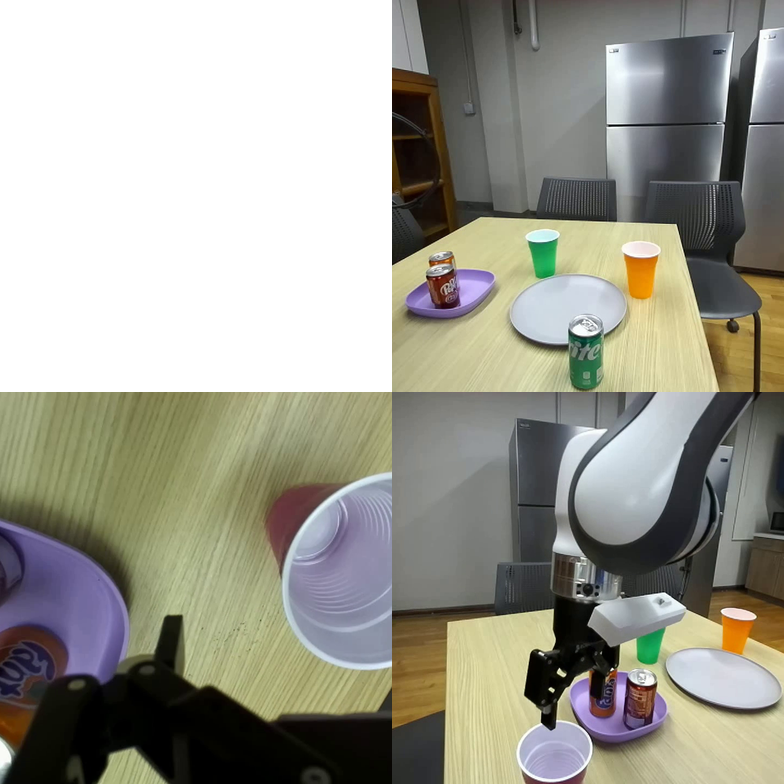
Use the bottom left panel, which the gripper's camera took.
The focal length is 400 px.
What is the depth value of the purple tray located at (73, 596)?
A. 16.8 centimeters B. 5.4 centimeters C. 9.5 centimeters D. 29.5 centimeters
D
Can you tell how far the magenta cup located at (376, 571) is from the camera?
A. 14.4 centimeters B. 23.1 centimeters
B
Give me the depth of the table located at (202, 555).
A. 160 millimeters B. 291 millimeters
B
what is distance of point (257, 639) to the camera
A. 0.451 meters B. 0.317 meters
B
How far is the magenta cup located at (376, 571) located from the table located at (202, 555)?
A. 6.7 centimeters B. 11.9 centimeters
B
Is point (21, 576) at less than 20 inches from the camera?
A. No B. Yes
B
